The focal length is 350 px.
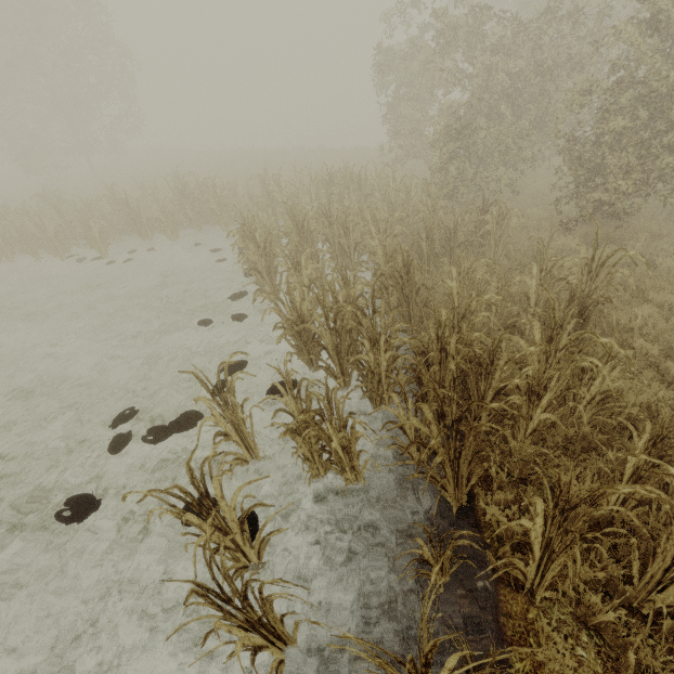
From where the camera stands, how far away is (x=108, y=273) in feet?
38.2

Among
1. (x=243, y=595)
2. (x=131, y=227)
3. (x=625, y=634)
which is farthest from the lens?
(x=131, y=227)

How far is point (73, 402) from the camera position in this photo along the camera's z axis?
670 centimetres

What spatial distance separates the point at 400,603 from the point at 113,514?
3.91m

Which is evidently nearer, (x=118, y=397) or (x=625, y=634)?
(x=625, y=634)

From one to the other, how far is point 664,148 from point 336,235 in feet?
23.4

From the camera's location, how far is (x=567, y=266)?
272 inches

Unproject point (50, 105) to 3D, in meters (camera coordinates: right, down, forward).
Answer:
(-17.45, -14.11, 21.36)

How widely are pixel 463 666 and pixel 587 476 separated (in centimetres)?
286

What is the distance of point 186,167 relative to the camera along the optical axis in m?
26.6

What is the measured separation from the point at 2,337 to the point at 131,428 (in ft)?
20.3

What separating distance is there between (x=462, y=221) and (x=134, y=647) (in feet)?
30.6

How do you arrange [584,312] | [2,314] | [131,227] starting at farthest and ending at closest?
[131,227], [2,314], [584,312]

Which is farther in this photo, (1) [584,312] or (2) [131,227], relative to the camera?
(2) [131,227]

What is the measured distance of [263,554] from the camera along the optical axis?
3.66m

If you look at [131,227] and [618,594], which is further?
[131,227]

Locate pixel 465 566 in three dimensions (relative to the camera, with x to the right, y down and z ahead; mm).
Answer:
(1287, 2290, 3447)

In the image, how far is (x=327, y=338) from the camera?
5.18 m

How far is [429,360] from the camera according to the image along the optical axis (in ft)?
12.9

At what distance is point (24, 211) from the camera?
13.8 meters

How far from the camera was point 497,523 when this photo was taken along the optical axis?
3.68 meters

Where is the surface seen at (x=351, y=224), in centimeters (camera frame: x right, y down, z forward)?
(35, -260, 803)

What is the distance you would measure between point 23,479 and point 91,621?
9.43 ft
